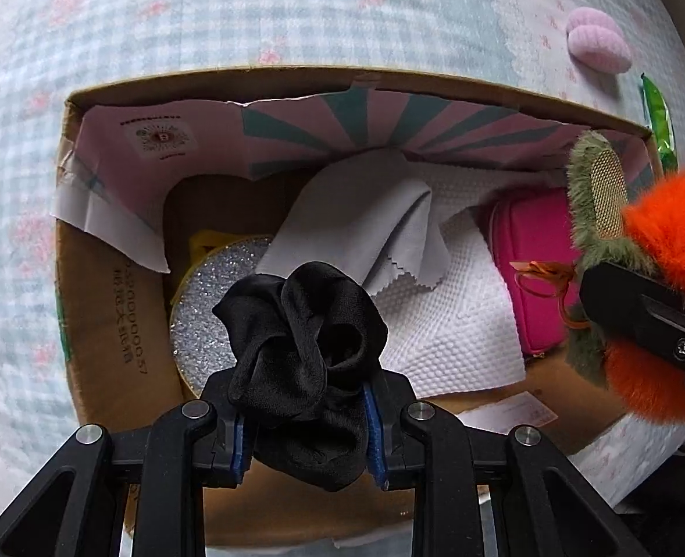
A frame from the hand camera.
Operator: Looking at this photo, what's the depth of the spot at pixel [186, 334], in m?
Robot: 0.176 meters.
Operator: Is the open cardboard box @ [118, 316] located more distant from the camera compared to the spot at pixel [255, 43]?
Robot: No.
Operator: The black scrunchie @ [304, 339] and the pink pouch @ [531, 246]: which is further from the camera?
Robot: The pink pouch.
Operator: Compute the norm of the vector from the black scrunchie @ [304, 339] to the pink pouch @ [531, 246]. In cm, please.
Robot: 16.8 centimeters.
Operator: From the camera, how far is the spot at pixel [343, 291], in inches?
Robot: 3.7 inches.
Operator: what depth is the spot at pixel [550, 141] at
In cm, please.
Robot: 16.3 centimeters.
